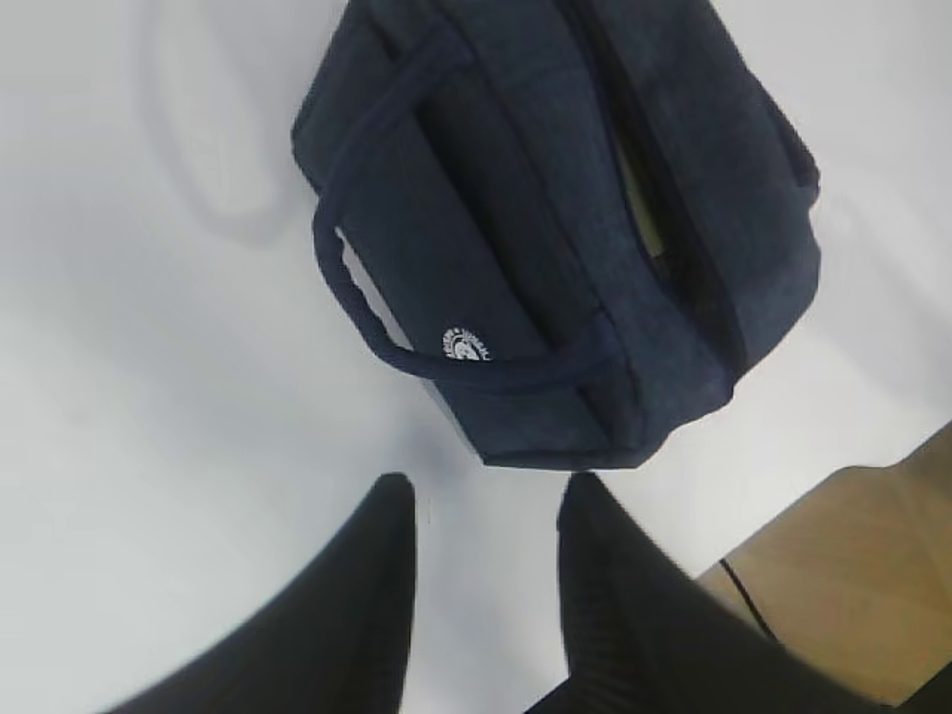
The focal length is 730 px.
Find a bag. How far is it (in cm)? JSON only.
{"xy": [570, 192], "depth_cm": 26.5}
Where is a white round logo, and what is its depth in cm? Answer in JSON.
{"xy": [461, 345], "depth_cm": 35.7}
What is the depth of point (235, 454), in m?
0.393
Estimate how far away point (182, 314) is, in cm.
38.9
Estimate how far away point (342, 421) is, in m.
0.414
